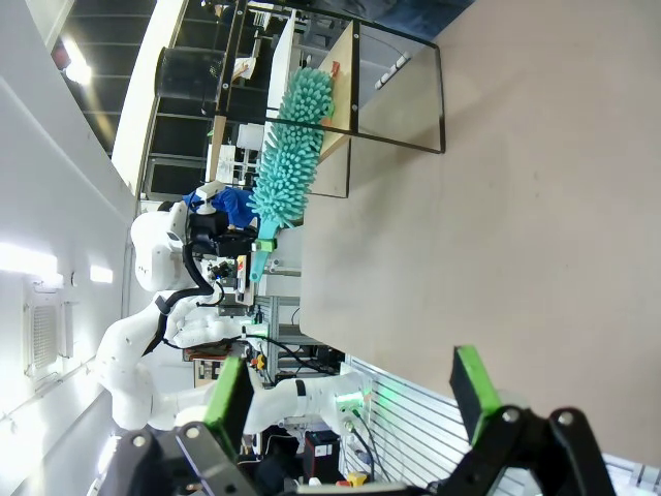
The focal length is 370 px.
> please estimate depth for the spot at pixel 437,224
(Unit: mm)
551 mm
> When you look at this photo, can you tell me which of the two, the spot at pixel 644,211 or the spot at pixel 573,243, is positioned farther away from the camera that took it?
The spot at pixel 573,243
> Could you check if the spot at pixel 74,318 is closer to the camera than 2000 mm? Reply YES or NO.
NO
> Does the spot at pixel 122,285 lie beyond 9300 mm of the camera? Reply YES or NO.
NO
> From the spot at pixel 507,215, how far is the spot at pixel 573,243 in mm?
105 mm
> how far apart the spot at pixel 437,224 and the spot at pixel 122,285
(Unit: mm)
5396 mm
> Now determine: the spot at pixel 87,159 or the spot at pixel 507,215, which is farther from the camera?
The spot at pixel 87,159
